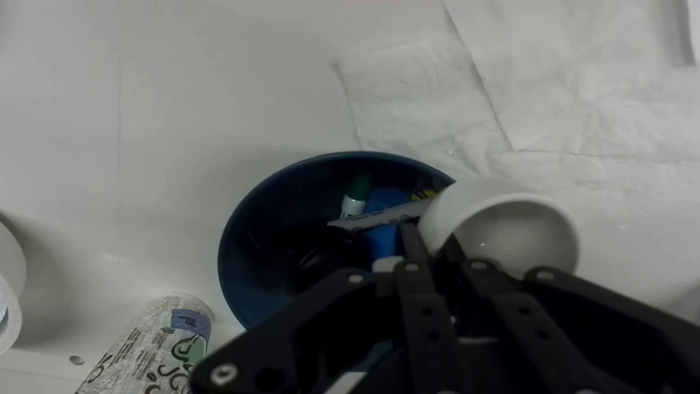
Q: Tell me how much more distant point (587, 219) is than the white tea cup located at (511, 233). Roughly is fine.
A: Along the optical axis, point (587, 219) is offset behind the white tea cup located at (511, 233) by 11 cm.
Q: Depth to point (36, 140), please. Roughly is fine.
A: The z-distance from the camera to point (36, 140) is 27 cm.
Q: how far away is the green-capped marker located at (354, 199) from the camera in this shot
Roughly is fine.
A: Looking through the camera, the green-capped marker located at (354, 199) is about 27 cm away.
